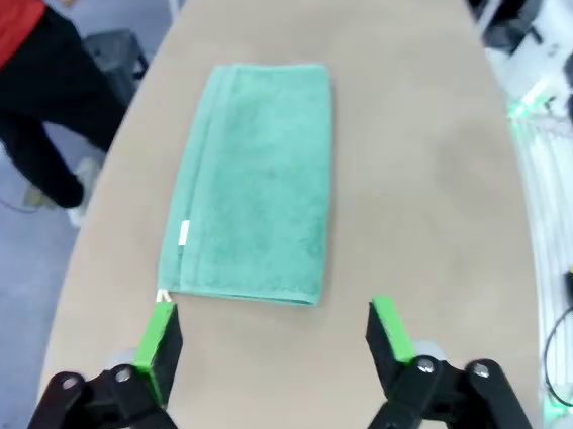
1. The towel at <256, 186> is how far from the camera?
44.0 cm
2. Quick sanity check: the spot at pixel <327, 247> more than 20 cm out from the camera?
Yes
3. I'd like to know the distance between the towel at <256, 186> and the spot at pixel <269, 23>.
33.2 cm
4. camera distance: the spot at pixel <217, 409> less than the spot at pixel <147, 256>?
Yes
5. I'd like the distance from the camera to the spot at pixel <269, 23>.
58.2 cm
6. Say the depth of the spot at pixel <172, 74>.
51.9 cm
